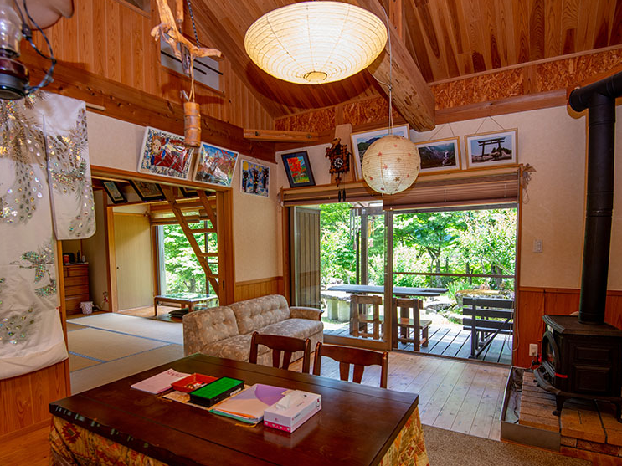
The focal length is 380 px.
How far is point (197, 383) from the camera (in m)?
1.875
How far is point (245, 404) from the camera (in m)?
1.637
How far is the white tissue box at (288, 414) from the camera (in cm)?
149.5
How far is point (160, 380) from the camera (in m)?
1.942
